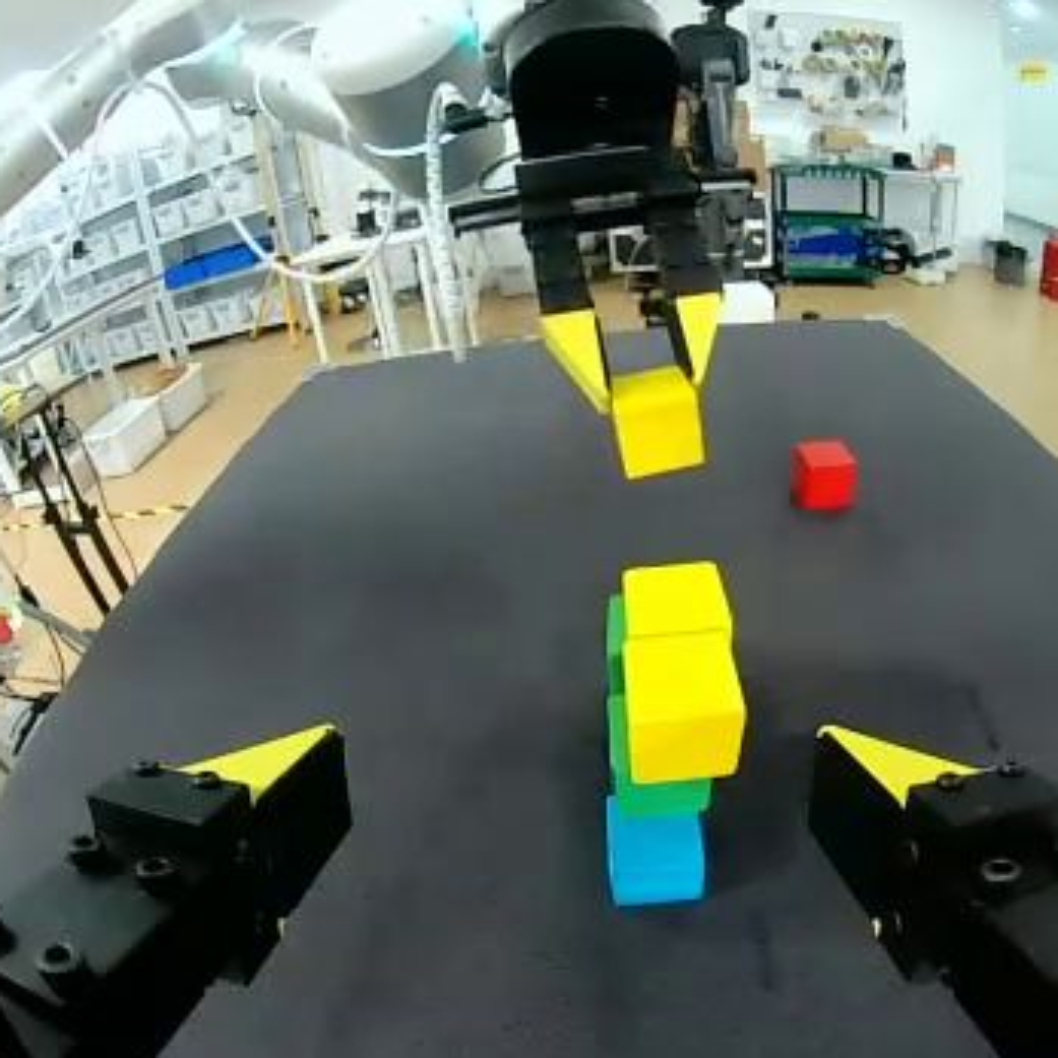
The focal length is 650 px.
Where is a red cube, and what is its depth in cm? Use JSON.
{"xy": [821, 464], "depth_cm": 36.7}
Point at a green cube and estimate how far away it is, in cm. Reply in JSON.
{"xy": [638, 800], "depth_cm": 18.6}
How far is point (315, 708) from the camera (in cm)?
27.5
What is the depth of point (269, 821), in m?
0.074
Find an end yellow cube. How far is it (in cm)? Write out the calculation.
Location: (666, 596)
Endpoints: (623, 601), (723, 598)
Span in pixels = sqrt((723 - 623)^2 + (601 - 598)^2) = 100 px
Actual span ≈ 3.0 cm
Distance from the camera = focal length * actual span / span in pixels = 650 * 3.0 / 100 = 19.5 cm
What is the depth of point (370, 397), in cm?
59.4
